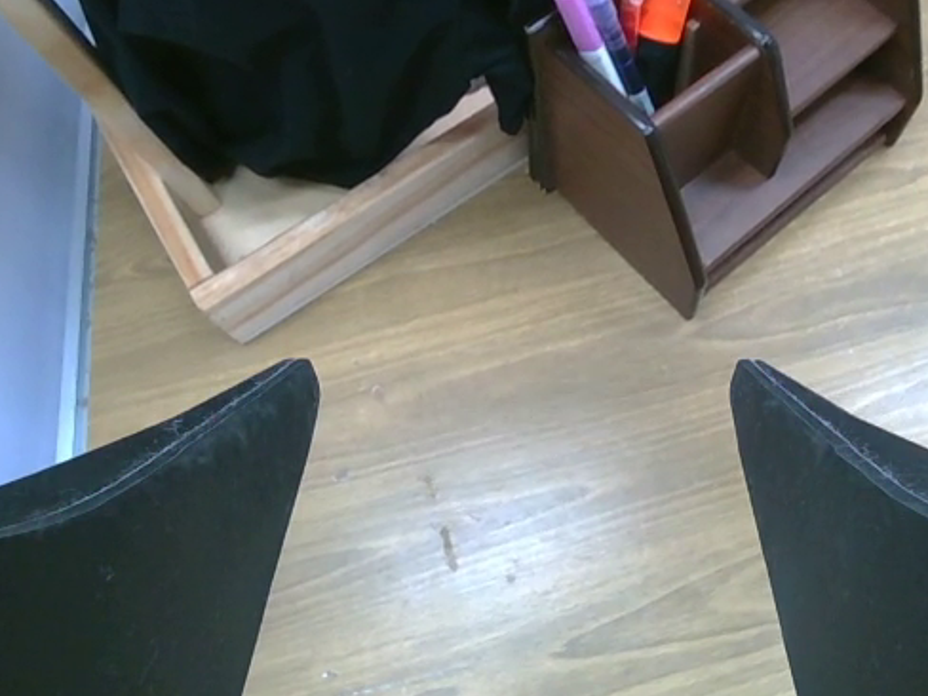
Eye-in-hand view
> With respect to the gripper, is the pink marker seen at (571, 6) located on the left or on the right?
right
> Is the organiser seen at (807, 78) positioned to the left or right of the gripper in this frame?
right
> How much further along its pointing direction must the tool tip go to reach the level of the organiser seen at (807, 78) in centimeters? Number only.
25.5
